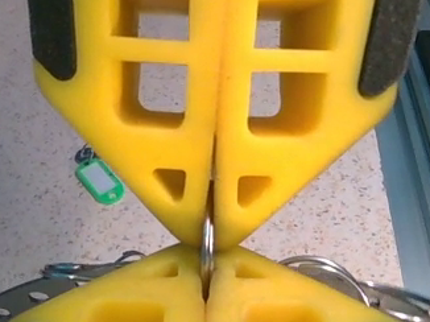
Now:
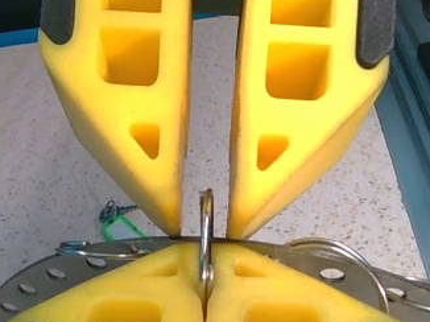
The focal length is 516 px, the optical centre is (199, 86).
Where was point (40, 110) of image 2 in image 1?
[22, 40]
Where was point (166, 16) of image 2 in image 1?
moved
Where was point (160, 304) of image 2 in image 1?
on the gripper
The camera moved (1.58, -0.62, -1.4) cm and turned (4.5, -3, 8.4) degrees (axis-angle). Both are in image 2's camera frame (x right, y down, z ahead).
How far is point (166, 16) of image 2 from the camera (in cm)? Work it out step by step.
Same point in image 1: it moved, so can't triangulate
Depth ~ 8.9 cm
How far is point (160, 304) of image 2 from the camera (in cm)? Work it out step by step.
Same point in image 1: it moves with the camera, so can't triangulate
Depth ~ 7.1 cm
